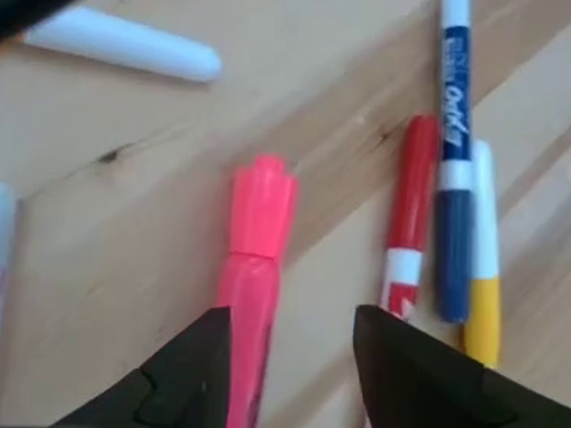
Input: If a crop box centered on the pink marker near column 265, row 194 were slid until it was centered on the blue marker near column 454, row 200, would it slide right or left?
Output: right
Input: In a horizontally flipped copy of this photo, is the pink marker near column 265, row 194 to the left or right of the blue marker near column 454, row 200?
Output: right
